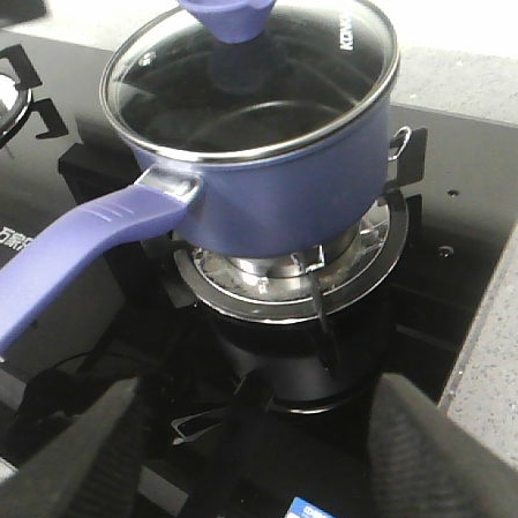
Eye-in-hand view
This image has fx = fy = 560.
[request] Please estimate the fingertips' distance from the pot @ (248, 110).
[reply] 20.8 centimetres
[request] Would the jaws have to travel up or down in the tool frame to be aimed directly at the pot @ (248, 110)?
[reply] up
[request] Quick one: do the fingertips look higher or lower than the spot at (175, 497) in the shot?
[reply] higher
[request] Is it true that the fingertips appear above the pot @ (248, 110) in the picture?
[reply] no
